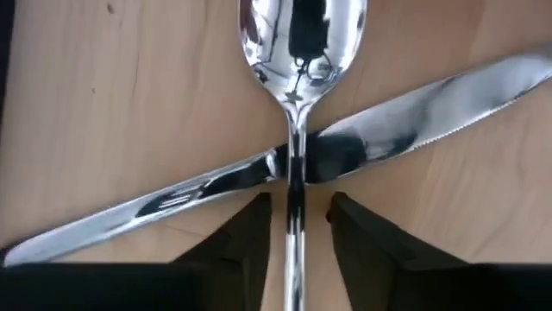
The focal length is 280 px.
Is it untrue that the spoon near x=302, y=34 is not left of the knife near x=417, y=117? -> yes
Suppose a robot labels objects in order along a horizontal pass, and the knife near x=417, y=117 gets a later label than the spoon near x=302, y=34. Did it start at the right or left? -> left
